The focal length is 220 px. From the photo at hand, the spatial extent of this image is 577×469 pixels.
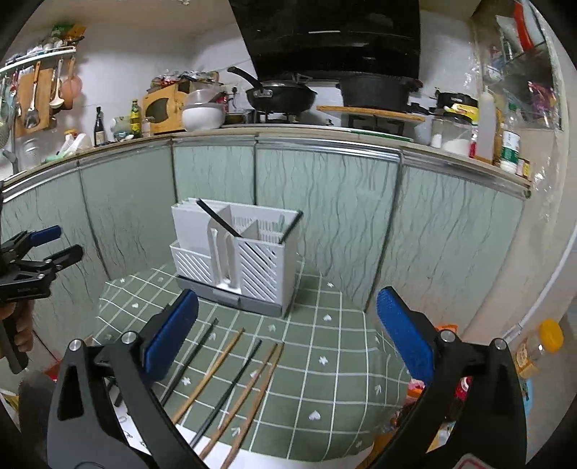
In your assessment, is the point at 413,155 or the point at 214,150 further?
the point at 214,150

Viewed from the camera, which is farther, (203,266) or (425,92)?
(425,92)

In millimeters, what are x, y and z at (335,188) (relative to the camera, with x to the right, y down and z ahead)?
(143, -124, 628)

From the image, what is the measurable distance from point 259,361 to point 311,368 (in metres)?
0.082

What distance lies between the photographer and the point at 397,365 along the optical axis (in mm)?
304

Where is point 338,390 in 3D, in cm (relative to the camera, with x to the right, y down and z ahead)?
(7.7, 23.6, 25.9)

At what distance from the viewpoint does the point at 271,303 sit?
381 millimetres

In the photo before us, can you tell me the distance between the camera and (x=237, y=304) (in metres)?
0.385

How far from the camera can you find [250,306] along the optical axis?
0.394 m

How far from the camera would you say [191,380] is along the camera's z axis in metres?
0.257

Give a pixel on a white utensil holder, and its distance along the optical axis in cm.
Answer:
(237, 256), 35.2 cm

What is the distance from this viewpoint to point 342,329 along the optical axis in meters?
0.372

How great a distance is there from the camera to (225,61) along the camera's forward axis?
1.159 m

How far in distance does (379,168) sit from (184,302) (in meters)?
0.582

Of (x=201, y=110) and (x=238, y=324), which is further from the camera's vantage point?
(x=201, y=110)

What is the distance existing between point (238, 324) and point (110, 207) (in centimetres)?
69.7

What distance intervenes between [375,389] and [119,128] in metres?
1.584

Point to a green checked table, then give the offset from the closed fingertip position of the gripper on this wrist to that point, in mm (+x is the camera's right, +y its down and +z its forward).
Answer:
(324, 360), offset (61, 174, 182)

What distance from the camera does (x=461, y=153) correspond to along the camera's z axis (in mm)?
446
